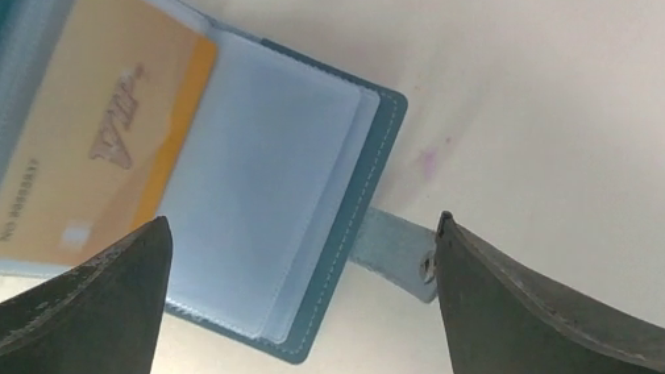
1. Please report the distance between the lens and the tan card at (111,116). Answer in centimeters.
16.9 centimeters
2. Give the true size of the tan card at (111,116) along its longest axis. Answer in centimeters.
8.2 centimeters
